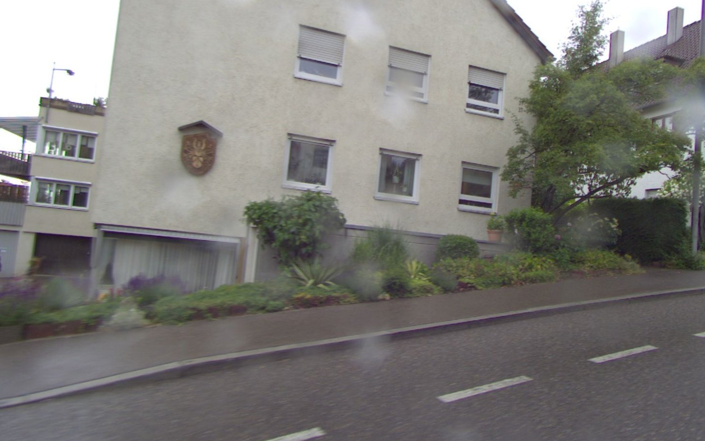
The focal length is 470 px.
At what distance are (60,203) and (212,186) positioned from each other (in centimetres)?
1943

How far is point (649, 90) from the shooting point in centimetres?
985

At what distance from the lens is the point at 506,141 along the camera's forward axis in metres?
13.2

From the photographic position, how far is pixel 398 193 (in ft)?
40.9

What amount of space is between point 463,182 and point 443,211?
2.49 metres

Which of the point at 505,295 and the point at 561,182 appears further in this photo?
the point at 561,182

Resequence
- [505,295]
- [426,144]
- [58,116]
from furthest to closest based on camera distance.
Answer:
[58,116], [426,144], [505,295]

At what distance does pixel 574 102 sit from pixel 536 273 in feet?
12.4

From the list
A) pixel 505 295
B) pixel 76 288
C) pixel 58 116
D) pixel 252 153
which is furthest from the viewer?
pixel 58 116

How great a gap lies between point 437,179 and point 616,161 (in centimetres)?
443

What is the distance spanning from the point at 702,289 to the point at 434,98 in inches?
292

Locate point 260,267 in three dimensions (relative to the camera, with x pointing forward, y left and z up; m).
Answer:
(8.63, 1.64, -0.81)

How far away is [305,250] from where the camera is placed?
28.9 feet

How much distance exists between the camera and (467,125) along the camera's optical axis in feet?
42.2

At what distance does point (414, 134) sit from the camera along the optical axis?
12.5 meters

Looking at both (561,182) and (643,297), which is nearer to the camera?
(643,297)

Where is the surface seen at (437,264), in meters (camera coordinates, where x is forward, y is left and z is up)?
(8.28, -1.51, -0.75)

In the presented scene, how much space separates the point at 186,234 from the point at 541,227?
7.84 meters

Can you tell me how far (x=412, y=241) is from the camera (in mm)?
9451

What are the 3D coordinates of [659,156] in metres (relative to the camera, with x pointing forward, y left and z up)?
(9.67, -6.50, 1.30)

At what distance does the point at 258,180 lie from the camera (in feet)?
37.3

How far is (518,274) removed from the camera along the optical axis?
8.59 metres

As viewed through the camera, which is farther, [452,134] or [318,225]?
[452,134]
